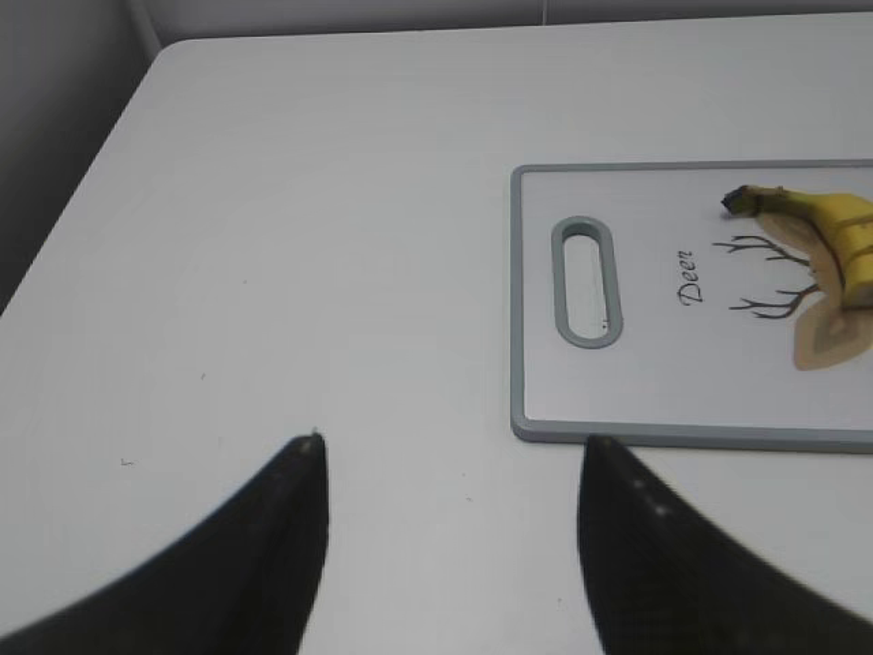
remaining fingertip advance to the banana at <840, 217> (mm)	307
